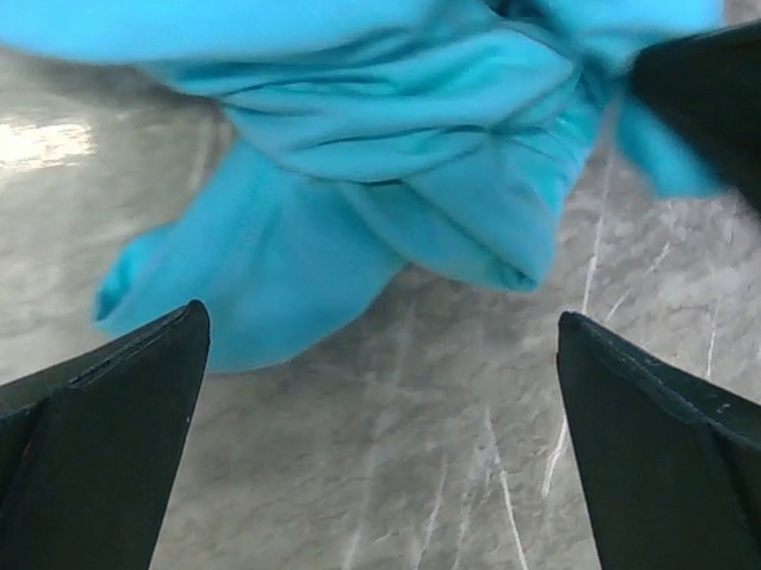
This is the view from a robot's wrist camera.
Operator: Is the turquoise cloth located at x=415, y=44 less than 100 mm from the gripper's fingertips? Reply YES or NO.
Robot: YES
